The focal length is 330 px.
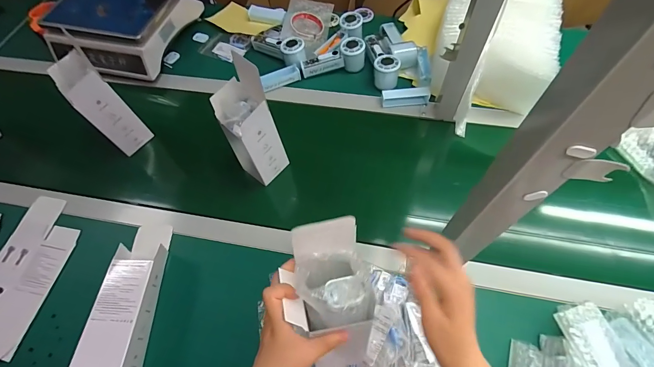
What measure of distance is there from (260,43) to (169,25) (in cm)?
22.3

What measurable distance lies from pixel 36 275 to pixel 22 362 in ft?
0.46

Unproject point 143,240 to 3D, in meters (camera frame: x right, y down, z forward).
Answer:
(-0.349, 0.109, 0.620)

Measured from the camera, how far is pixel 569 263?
0.56 meters

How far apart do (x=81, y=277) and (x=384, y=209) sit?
2.379 ft

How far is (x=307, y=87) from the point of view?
78.1 centimetres

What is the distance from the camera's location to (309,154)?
0.83m

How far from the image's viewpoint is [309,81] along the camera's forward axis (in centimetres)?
77.6

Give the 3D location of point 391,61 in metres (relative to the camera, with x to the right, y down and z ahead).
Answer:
(0.139, -0.264, 0.705)

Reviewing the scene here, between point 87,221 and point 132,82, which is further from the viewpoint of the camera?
point 132,82

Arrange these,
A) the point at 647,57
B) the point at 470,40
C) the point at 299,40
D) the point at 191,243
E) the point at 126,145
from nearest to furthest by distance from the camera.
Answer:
the point at 647,57
the point at 470,40
the point at 191,243
the point at 126,145
the point at 299,40

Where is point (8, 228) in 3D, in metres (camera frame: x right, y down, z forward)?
(-0.616, 0.087, 0.631)

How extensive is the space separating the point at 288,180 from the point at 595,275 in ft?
1.94

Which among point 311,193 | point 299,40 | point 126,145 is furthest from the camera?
point 311,193

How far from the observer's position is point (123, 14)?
0.78 meters

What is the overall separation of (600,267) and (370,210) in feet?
1.71

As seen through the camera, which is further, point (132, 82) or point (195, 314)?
point (132, 82)

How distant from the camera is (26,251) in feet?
1.99

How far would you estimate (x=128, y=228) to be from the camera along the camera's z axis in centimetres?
61.2

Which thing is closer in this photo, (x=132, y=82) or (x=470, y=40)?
(x=470, y=40)

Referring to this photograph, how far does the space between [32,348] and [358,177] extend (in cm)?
72.5

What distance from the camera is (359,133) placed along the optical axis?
83.4 cm

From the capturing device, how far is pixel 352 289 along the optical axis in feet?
1.08
